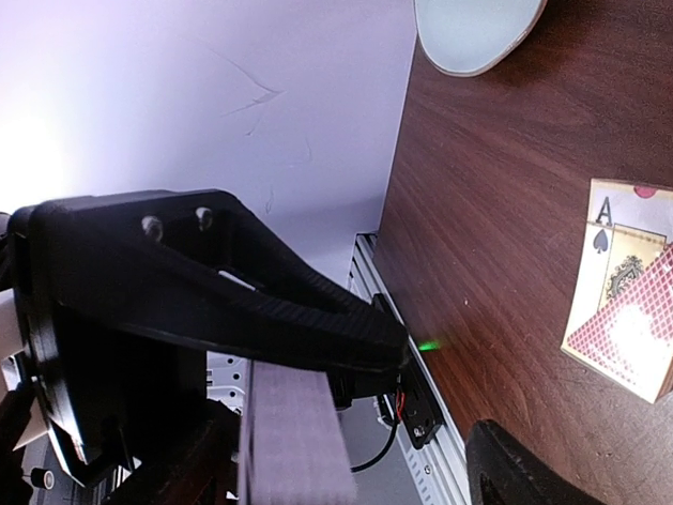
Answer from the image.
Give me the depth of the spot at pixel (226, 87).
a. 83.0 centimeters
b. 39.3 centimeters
b. 39.3 centimeters
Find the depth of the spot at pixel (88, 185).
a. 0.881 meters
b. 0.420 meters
b. 0.420 meters
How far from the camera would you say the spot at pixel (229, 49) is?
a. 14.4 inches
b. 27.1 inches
a. 14.4 inches
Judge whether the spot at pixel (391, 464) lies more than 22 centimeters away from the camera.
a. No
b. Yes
b. Yes
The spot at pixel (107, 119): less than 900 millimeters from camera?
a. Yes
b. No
a. Yes
